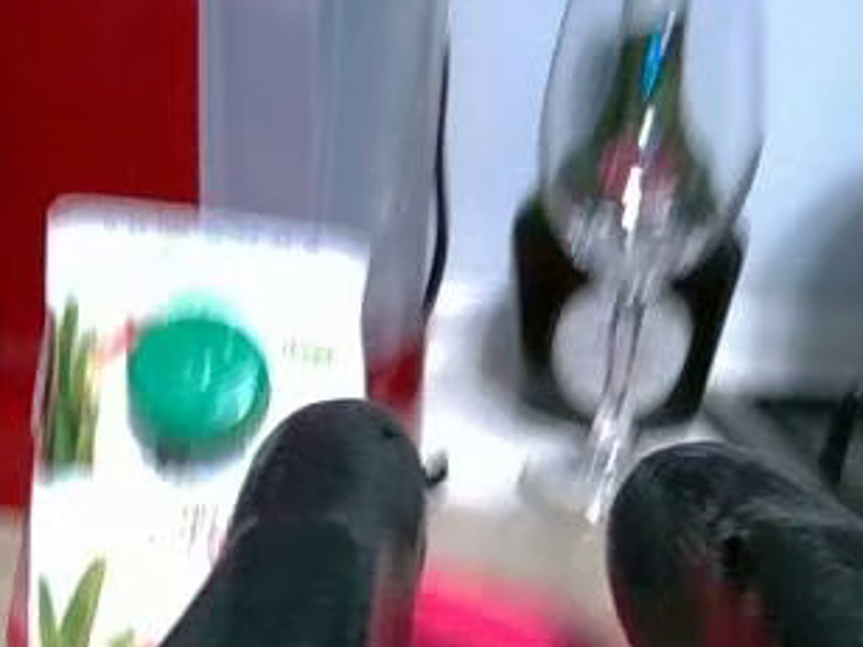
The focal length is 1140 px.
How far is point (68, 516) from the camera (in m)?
0.218
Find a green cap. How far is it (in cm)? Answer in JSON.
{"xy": [197, 371], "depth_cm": 21.9}
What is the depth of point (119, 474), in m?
0.220
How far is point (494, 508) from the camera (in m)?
0.410
